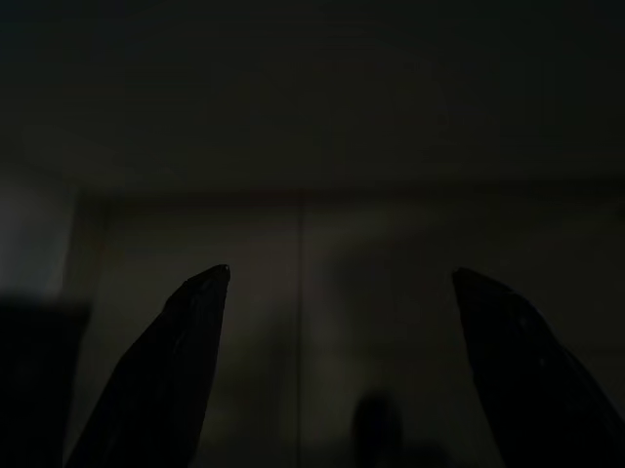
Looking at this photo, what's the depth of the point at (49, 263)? roughly 0.626 meters
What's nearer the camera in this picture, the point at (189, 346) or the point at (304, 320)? the point at (189, 346)
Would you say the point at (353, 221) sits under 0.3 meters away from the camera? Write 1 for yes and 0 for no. 0
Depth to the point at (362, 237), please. roughly 0.729 meters
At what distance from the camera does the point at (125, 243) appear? roughly 0.755 meters
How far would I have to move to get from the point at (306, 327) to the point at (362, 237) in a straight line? roughly 0.196 meters
